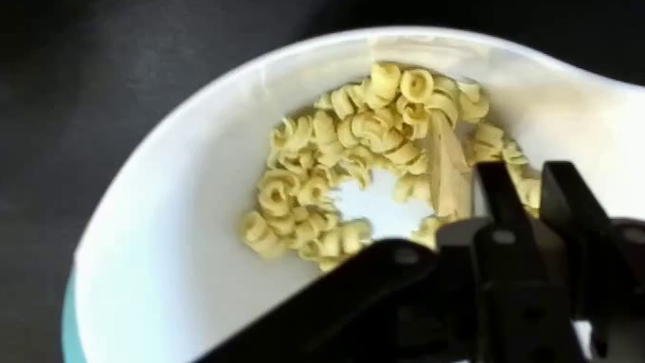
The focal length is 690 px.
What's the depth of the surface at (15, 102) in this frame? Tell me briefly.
Roughly 19.2 in.
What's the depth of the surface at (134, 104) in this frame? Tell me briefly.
Roughly 18.7 in.
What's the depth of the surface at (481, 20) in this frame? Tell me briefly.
Roughly 16.6 in.
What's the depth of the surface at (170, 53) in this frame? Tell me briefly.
Roughly 18.0 in.
